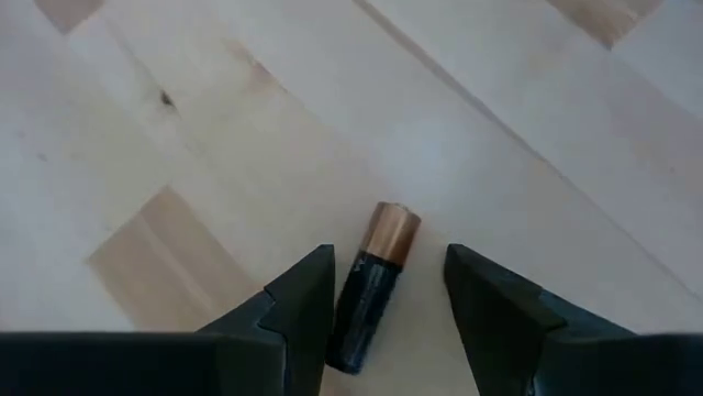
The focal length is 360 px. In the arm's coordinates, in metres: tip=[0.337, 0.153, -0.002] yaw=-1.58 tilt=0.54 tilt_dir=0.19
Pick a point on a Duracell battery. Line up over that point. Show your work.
Duracell battery: pixel (377, 268)
Going straight down, the gripper lands at: (390, 260)
Offset right in the image ≈ -0.004 m
Offset up in the image ≈ -0.002 m
Image right, in the arm's axes = (cos(yaw), sin(yaw)) = (cos(-1.58), sin(-1.58)) = (-0.009, -1.000)
Image up, in the arm's axes = (-sin(yaw), cos(yaw)) = (1.000, -0.009)
Move = offset right × image right + offset up × image up = -0.004 × (-0.009, -1.000) + (-0.002) × (1.000, -0.009) = (-0.002, 0.004) m
Target = tip + move = (0.337, 0.153) + (-0.002, 0.004) = (0.335, 0.157) m
Distance to move = √((-0.002)² + 0.004²) = 0.004 m
Lined up before moving (within 0.02 m)? 0.004 < 0.02, so yes
